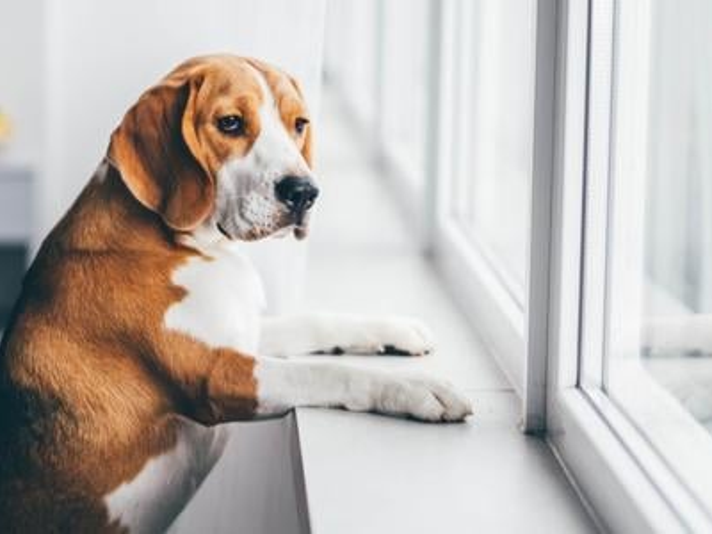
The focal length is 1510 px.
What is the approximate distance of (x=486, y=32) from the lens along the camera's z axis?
2.15 metres

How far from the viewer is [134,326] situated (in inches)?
49.6

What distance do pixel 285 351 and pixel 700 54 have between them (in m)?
0.56

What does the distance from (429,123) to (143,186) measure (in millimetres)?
1093

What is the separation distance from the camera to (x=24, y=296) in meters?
1.27

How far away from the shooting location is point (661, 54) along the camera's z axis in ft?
4.00

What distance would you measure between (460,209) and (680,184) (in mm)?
1062

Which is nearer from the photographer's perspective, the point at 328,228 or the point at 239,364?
the point at 239,364

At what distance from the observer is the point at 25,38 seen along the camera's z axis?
407cm

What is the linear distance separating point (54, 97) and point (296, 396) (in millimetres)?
384

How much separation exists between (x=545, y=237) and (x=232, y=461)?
1.16 ft

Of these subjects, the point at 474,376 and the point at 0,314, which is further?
the point at 0,314

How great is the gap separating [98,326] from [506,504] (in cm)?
37

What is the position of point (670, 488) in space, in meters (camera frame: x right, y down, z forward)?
(0.23, 0.16, 1.11)

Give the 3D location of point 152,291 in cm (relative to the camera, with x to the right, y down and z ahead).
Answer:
(-17, 2, 126)

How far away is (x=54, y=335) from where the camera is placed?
1.25 meters

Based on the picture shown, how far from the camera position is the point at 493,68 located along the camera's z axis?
6.92ft

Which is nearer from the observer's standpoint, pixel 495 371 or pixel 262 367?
pixel 262 367

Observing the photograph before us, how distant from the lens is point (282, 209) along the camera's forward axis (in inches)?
49.8

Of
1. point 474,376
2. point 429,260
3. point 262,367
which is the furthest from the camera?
point 429,260

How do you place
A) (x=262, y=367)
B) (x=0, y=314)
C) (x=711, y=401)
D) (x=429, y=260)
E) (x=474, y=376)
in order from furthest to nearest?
(x=0, y=314)
(x=429, y=260)
(x=474, y=376)
(x=262, y=367)
(x=711, y=401)

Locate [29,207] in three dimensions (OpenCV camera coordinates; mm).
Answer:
(-799, -146, 3711)

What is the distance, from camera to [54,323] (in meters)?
1.25
